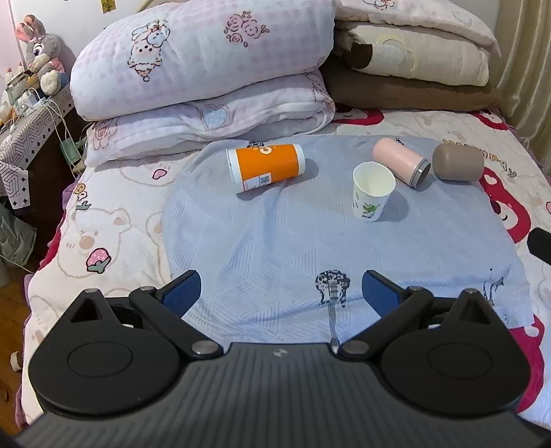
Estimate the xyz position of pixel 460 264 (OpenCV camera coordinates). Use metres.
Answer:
(0.303, 0.085, 0.343)

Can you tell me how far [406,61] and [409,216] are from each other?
426 millimetres

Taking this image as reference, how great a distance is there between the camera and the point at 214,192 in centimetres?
48.8

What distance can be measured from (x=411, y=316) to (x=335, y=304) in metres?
0.278

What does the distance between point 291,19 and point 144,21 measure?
0.342 meters

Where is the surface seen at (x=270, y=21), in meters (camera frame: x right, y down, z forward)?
(-0.016, -0.365, 0.387)

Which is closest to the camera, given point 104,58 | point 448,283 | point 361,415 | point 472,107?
point 361,415

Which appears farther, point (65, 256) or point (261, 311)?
point (65, 256)

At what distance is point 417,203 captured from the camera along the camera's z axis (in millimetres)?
429

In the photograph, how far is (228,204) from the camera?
467 millimetres

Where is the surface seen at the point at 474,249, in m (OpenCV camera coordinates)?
(0.346, 0.063, 0.355)

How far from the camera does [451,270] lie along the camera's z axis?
0.339 m

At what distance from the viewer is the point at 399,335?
0.067 meters

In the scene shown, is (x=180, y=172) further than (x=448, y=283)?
Yes

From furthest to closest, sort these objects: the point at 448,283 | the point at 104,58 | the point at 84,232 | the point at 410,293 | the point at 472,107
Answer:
1. the point at 472,107
2. the point at 84,232
3. the point at 104,58
4. the point at 448,283
5. the point at 410,293

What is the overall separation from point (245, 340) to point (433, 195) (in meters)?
0.419

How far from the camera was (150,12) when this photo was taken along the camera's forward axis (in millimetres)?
431

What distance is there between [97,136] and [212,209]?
386 millimetres

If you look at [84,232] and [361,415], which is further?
[84,232]

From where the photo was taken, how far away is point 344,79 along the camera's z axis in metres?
0.605

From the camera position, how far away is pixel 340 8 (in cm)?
45.4

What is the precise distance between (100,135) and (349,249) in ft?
2.029

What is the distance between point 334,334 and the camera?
1.015 feet
